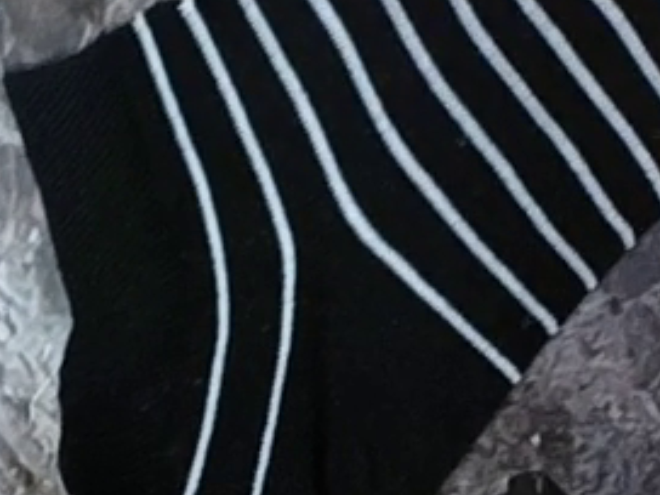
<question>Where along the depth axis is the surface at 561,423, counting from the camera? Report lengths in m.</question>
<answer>Around 0.144 m.</answer>
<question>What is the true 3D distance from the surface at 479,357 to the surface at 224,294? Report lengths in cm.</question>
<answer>Around 4.4 cm.</answer>
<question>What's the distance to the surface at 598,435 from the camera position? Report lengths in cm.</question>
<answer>Around 14.7 cm.</answer>
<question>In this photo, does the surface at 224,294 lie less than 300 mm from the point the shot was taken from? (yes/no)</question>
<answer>Yes.</answer>
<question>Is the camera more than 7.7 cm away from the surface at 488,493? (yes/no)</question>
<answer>Yes.</answer>
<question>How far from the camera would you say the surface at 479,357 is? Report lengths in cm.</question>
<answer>Around 13.5 cm.</answer>
